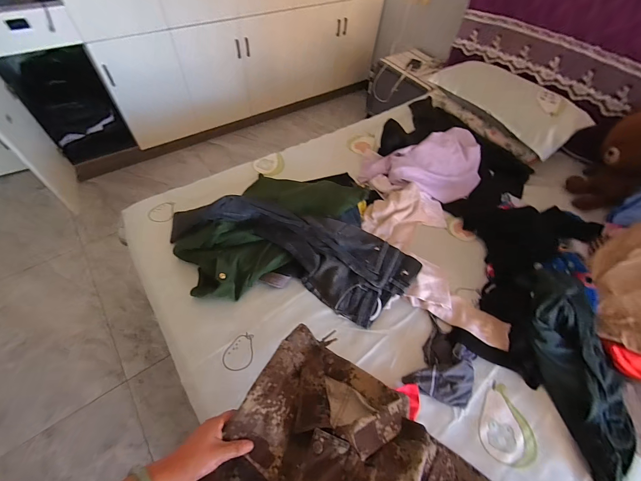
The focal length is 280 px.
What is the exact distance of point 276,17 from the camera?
73.46 inches

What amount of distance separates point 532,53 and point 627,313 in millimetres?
1288

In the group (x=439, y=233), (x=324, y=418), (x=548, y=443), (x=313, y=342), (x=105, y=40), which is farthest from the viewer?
(x=105, y=40)

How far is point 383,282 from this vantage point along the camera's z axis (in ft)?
2.94

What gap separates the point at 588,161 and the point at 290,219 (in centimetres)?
152.7

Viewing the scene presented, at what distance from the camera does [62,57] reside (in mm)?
1604

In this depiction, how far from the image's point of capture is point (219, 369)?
29.59 inches

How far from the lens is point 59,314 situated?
4.297 ft

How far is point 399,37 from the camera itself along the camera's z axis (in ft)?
6.99

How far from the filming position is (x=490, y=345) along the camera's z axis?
87.0cm

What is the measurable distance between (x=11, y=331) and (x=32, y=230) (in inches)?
24.71

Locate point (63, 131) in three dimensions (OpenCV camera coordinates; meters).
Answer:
(-1.507, -0.639, 1.671)

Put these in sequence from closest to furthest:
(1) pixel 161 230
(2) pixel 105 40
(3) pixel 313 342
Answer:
(3) pixel 313 342
(1) pixel 161 230
(2) pixel 105 40

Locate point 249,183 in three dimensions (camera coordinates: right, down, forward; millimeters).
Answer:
(-291, -231, 1166)

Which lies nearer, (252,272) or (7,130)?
(252,272)

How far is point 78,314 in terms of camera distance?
131.3 cm

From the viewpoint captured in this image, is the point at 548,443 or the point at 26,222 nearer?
the point at 548,443

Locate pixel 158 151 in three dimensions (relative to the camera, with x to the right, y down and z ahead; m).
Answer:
(-1.118, -0.612, 1.967)

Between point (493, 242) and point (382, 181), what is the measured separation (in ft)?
1.63

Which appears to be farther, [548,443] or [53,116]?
[53,116]

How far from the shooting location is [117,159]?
183.2 centimetres

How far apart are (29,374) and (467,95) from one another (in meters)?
2.31

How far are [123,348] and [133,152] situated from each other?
4.174 feet
